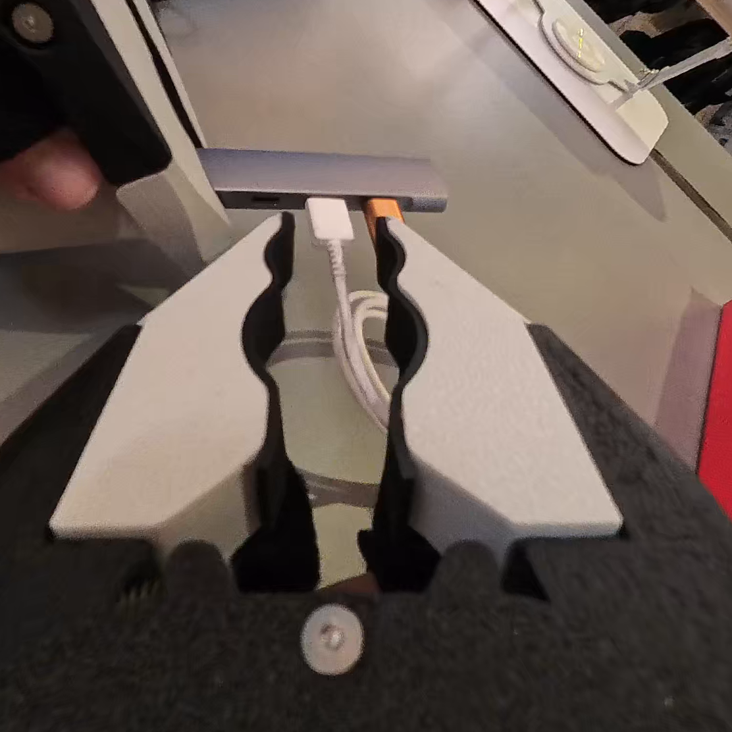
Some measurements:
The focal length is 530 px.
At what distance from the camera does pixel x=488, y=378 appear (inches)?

3.4 inches

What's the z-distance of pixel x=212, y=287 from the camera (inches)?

4.0 inches

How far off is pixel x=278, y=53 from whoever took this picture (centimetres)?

25.4 centimetres

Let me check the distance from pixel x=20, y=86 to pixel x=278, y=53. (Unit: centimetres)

20.6 centimetres

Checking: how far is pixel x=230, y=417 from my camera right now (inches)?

3.1 inches

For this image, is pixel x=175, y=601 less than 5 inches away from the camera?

Yes

